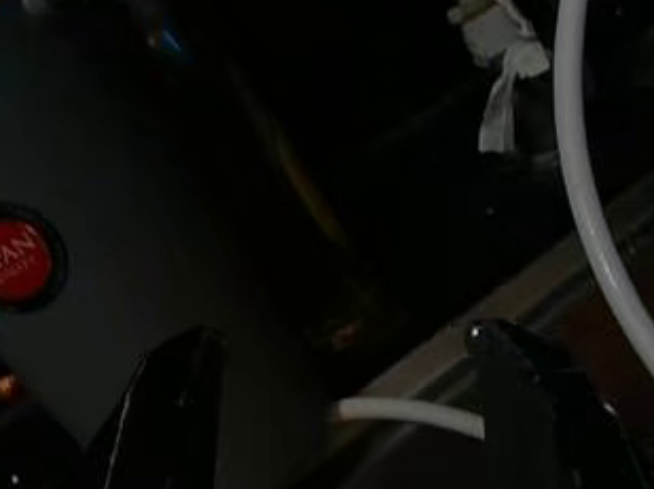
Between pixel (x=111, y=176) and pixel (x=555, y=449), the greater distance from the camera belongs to pixel (x=111, y=176).
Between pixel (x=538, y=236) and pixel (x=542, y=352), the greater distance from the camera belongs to pixel (x=538, y=236).
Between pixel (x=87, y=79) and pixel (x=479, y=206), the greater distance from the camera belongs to pixel (x=479, y=206).
